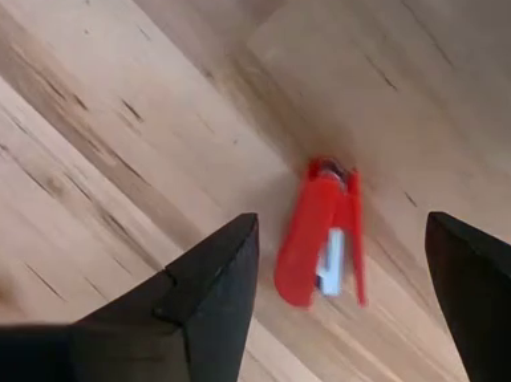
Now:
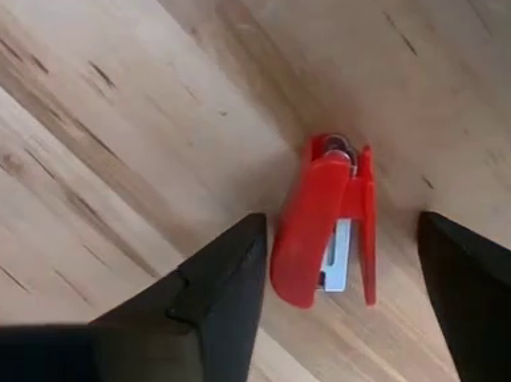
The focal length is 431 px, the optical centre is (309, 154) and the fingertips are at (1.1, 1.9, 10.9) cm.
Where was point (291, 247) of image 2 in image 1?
[292, 254]
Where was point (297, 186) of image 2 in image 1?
[297, 202]
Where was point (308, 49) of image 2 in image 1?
[306, 88]
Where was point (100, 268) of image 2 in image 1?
[126, 277]
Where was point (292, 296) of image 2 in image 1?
[294, 299]
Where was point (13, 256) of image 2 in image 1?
[52, 268]
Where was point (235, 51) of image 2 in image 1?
[244, 90]
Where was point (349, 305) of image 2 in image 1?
[344, 307]
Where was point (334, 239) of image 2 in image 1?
[328, 247]
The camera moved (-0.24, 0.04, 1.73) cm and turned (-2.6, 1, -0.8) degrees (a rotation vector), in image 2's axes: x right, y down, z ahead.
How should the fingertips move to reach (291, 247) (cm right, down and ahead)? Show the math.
Same point in image 1: (292, 254)
Lens distortion: small
With the camera's turn undone = (292, 254) rotated by (2.6, -1, 0.8) degrees = (283, 233)
Disparity in y = 233 − 247 = -14 px
Pixels from centre = 233 − 154 = 79 px
Depth = (focal length × move down − pixels from centre × move ahead) ÷ disparity = (431 × 0.04 − 79 × 1.73) ÷ (-14) = (17.24 − 136.67) ÷ (-14) = -119.43 ÷ (-14) = 8.5 cm
Right of the camera = (x − centre x) × depth ÷ focal length = (291 − 309) × 8.5 ÷ 431 = -0.4 cm
Down from the camera = (y − centre y) × depth ÷ focal length = (247 − 154) × 8.5 ÷ 431 = 1.8 cm
From the fingertips = (right, down, depth) − fingertips = (-0.4, 1.8, 8.5) − (1.1, 1.9, 10.9) = (-1.5, -0.1, -2.4) cm
Between the fingers? yes
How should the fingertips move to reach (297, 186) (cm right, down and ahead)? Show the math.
Same point in image 1: (297, 202)
Lens distortion: small
With the camera's turn undone = (297, 202) rotated by (2.6, -1, 0.8) degrees = (289, 182)
Disparity in x = 289 − 297 = -8 px, too small to triangulate
Depth by eye ≈ 9.4 cm
Right of the camera = (x − centre x) × depth ÷ focal length = (297 − 309) × 9.4 ÷ 431 = -0.3 cm
Down from the camera = (y − centre y) × depth ÷ focal length = (186 − 154) × 9.4 ÷ 431 = 0.7 cm
From the fingertips = (right, down, depth) − fingertips = (-0.3, 0.7, 9.4) − (1.1, 1.9, 10.9) = (-1.4, -1.2, -1.5) cm
Between the fingers? maybe
